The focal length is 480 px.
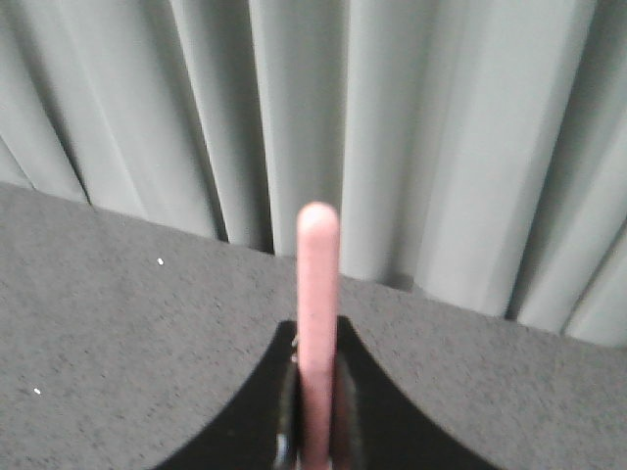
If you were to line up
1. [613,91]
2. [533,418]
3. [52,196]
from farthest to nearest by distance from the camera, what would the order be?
[52,196] → [533,418] → [613,91]

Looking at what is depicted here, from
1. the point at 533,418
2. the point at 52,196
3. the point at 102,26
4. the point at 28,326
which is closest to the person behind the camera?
the point at 533,418

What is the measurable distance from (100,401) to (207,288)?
0.509 ft

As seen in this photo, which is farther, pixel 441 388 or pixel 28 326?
pixel 28 326

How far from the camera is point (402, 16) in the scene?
1.232 feet

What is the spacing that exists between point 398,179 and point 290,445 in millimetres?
428

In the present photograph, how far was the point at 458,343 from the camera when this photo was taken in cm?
47.9

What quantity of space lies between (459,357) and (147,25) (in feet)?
1.44

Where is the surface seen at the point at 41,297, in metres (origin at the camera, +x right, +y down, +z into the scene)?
(-0.296, 0.081, 0.536)

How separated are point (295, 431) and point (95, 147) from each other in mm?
596

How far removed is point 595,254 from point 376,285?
0.701 ft

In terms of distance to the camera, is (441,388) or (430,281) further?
(430,281)

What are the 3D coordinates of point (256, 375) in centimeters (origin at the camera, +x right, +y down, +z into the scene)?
(-1.0, 2.7, 8.6)

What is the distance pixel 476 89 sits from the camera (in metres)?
0.39

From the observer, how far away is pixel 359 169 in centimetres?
46.9

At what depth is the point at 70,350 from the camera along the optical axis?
0.48 metres

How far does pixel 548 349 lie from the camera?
1.549 feet

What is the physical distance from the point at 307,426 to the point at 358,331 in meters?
0.40

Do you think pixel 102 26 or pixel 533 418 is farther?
pixel 102 26

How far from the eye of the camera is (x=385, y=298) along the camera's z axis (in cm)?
52.6

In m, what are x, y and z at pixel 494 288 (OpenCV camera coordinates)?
(0.184, 0.065, 0.486)

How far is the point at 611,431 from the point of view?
407 millimetres

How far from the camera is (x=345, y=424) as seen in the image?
74 mm
